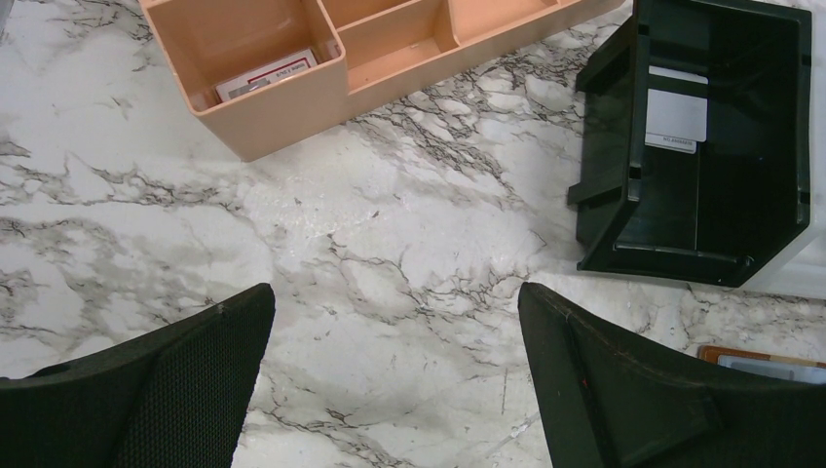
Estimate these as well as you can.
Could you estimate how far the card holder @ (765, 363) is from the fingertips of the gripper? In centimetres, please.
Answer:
33 cm
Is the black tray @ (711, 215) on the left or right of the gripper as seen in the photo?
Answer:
Right
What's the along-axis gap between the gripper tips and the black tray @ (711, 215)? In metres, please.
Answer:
0.14 m
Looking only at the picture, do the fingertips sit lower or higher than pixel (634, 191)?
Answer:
Lower
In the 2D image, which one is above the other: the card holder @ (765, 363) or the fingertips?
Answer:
The fingertips
